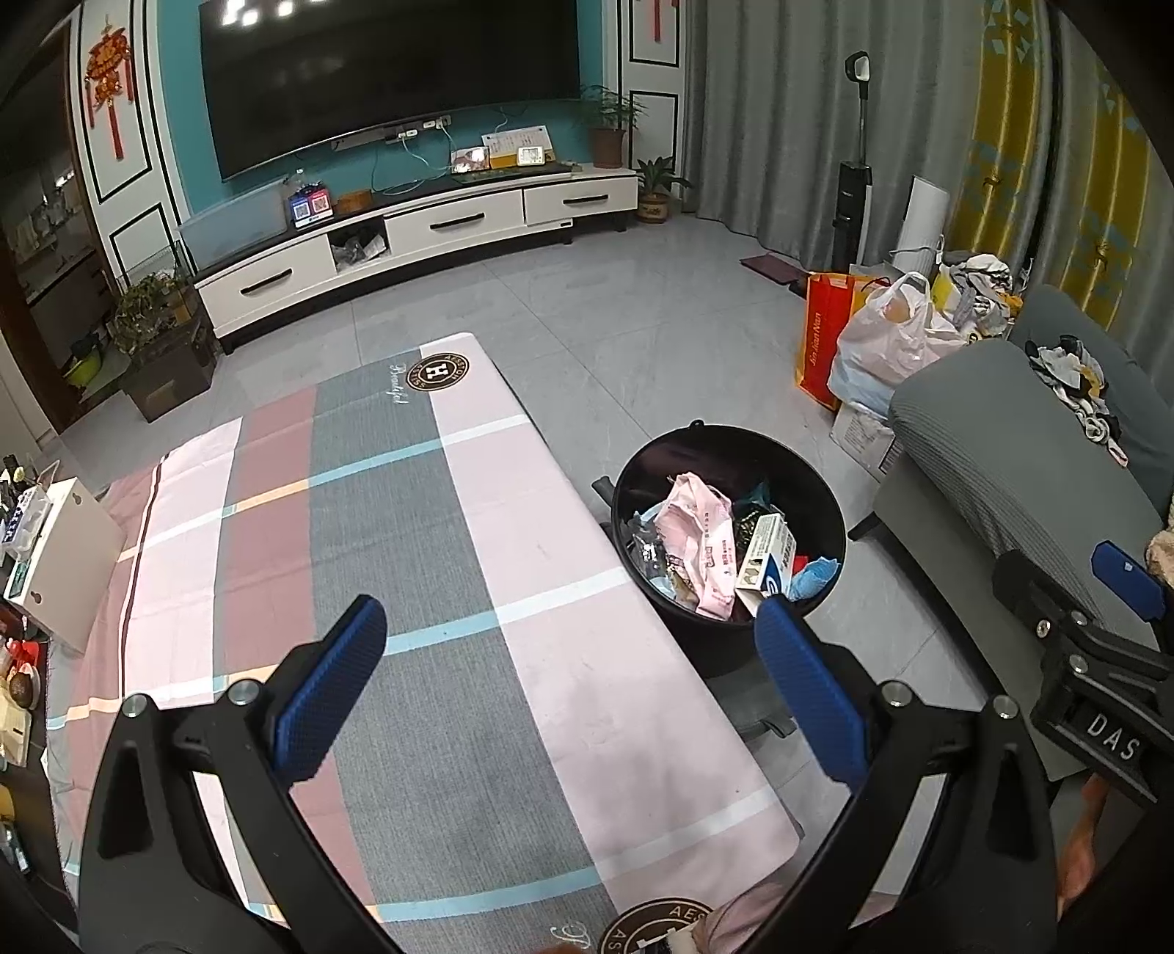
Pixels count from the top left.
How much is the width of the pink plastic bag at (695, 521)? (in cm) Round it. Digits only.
6

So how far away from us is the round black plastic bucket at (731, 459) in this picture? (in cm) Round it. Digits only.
46

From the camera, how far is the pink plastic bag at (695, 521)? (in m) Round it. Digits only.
0.37

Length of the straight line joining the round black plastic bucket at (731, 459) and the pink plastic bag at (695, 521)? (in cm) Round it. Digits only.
13

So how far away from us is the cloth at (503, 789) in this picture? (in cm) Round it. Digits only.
24

